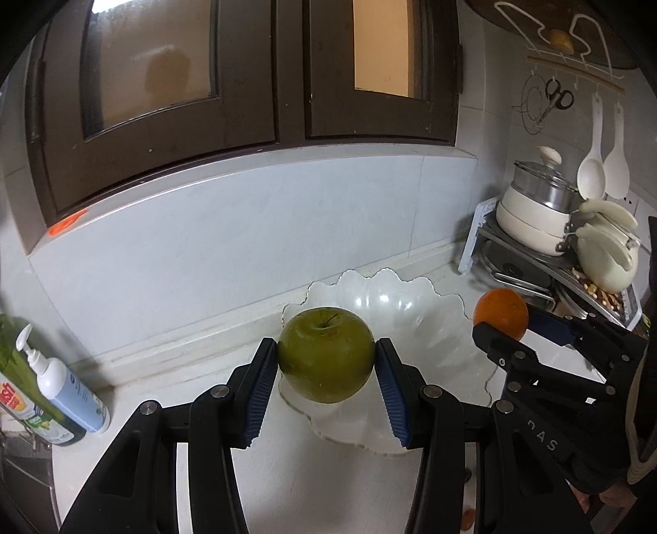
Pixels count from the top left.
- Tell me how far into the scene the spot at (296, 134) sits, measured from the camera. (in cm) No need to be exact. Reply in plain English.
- The range from the camera to the spot at (296, 134) is 31 centimeters.
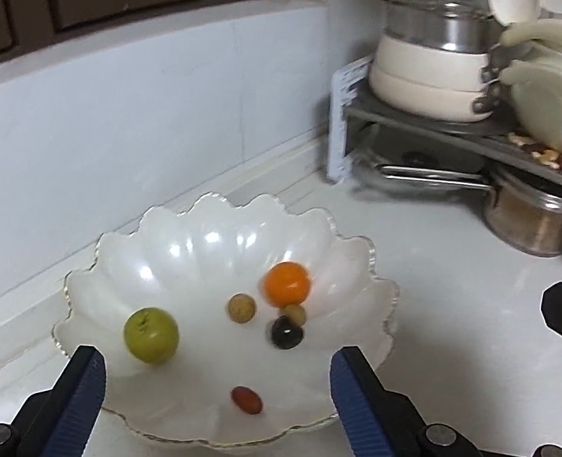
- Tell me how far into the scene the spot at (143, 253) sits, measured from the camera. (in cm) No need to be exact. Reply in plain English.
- The range from the camera to the spot at (143, 253) is 41 centimeters.
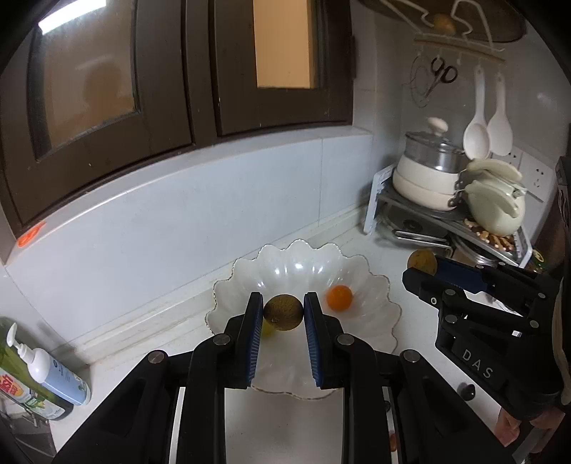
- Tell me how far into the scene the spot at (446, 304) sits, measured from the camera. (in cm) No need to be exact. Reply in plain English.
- The range from the camera to the spot at (446, 304) is 9 centimeters.
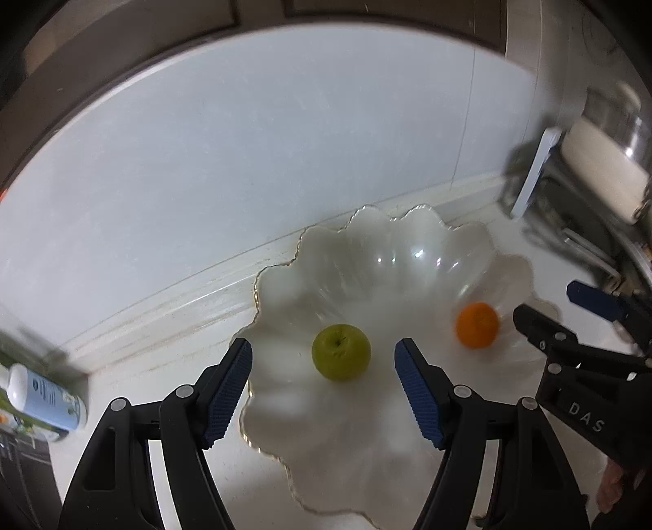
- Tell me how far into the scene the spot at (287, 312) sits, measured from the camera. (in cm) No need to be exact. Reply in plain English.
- The range from the camera to the spot at (287, 312) is 22 centimeters.
